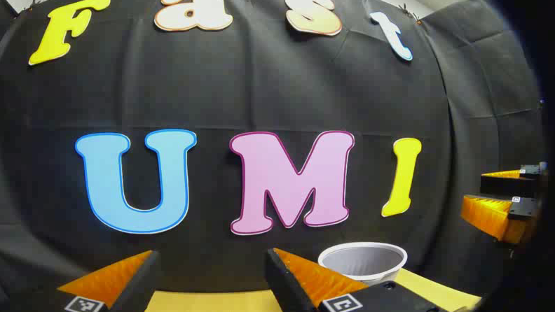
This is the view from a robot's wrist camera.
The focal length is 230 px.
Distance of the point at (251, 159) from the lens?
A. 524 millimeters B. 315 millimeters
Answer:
A
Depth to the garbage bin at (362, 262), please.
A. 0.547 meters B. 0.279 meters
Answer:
A
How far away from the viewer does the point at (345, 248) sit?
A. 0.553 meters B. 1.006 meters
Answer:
A
